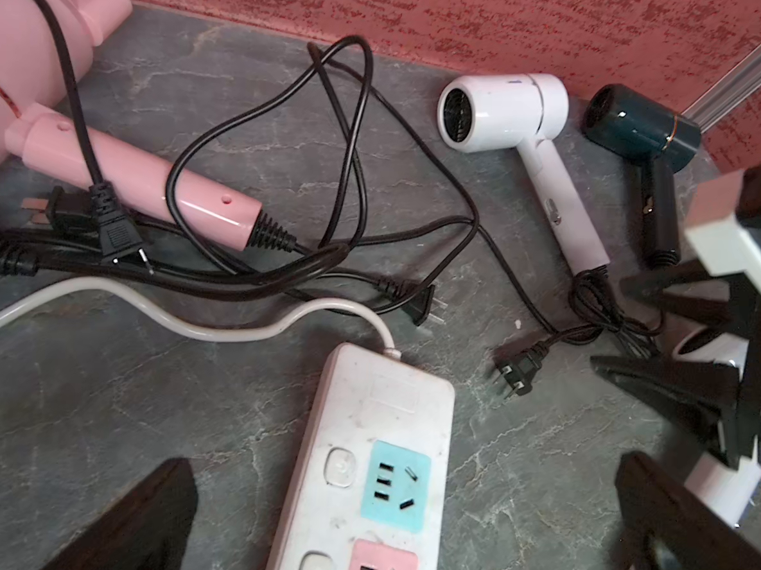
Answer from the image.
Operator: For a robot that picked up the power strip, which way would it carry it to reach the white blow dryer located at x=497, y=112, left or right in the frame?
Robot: right
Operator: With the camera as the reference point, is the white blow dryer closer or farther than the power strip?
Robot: farther
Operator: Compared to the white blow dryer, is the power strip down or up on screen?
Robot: down
